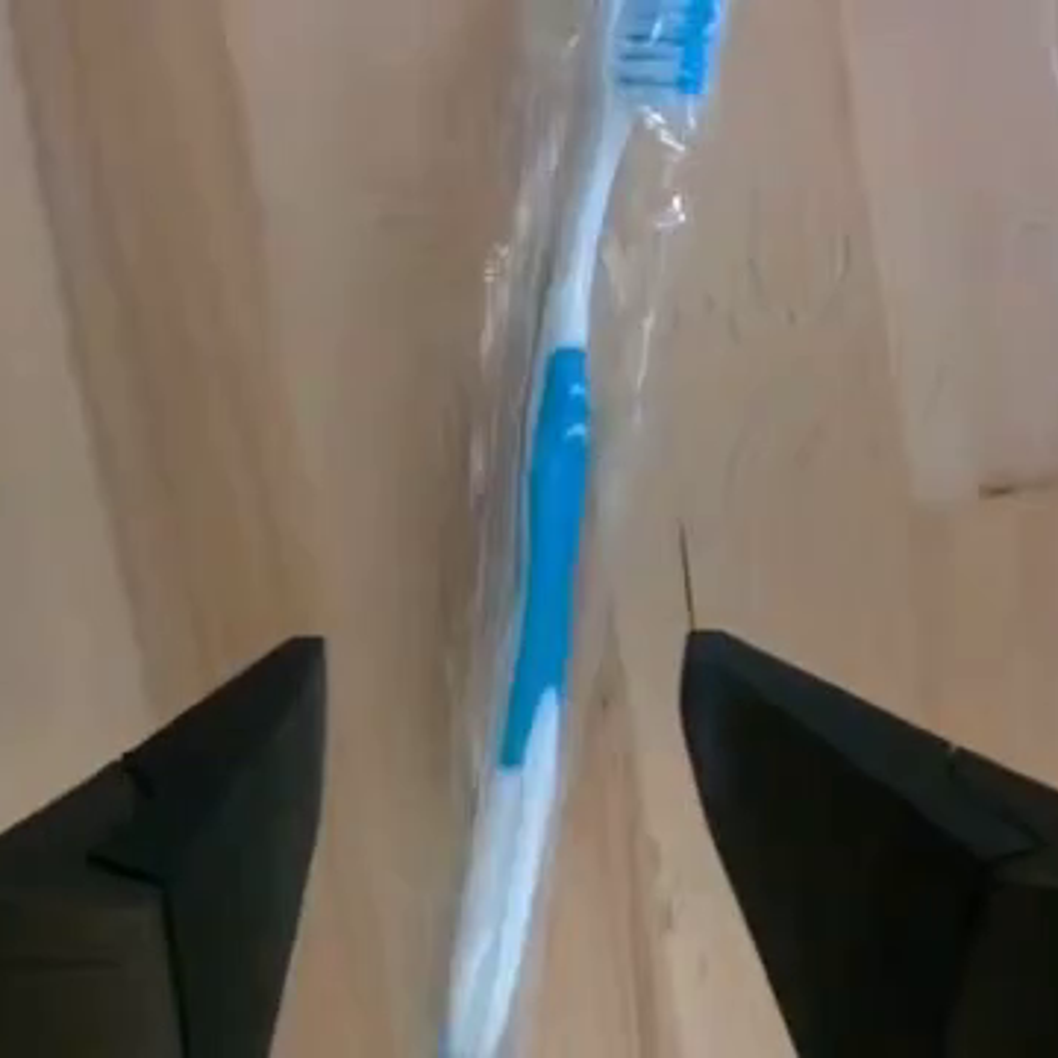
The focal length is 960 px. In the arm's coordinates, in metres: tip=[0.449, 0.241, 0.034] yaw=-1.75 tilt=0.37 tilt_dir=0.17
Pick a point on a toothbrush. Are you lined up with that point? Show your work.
Toothbrush: pixel (486, 983)
Where the gripper would land: (533, 640)
Gap right in the image ≈ -0.007 m
Gap up in the image ≈ -0.054 m
Image right, in the arm's axes = (cos(yaw), sin(yaw)) = (cos(-1.75), sin(-1.75)) = (-0.178, -0.984)
Image up, in the arm's axes = (-sin(yaw), cos(yaw)) = (0.984, -0.178)
Move = gap right × image right + gap up × image up = -0.007 × (-0.178, -0.984) + (-0.054) × (0.984, -0.178) = (-0.052, 0.017) m
Target = tip + move = (0.449, 0.241) + (-0.052, 0.017) = (0.397, 0.258) m
Distance to move = √((-0.052)² + 0.017²) = 0.055 m
Lined up (within 0.02 m)? 0.055 ≥ 0.02, so no
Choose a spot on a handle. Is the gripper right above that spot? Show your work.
Handle: pixel (559, 451)
Where the gripper would land: (533, 640)
Gap right in the image ≈ 0.003 m
Gap up in the image ≈ 0.028 m
Image right, in the arm's axes = (cos(yaw), sin(yaw)) = (cos(-1.75), sin(-1.75)) = (-0.178, -0.984)
Image up, in the arm's axes = (-sin(yaw), cos(yaw)) = (0.984, -0.178)
Move = gap right × image right + gap up × image up = 0.003 × (-0.178, -0.984) + 0.028 × (0.984, -0.178) = (0.027, -0.008) m
Target = tip + move = (0.449, 0.241) + (0.027, -0.008) = (0.476, 0.233) m
Distance to move = √(0.027² + (-0.008)²) = 0.028 m
Lined up (within 0.02 m)? 0.028 ≥ 0.02, so no
